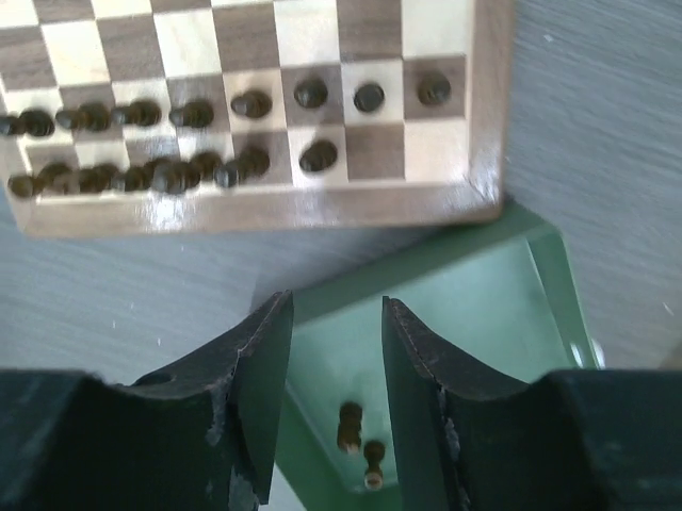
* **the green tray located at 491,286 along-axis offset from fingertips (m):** 0.07
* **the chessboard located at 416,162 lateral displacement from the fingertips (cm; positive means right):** 4
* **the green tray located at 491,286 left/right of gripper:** right
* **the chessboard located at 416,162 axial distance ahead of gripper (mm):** 96
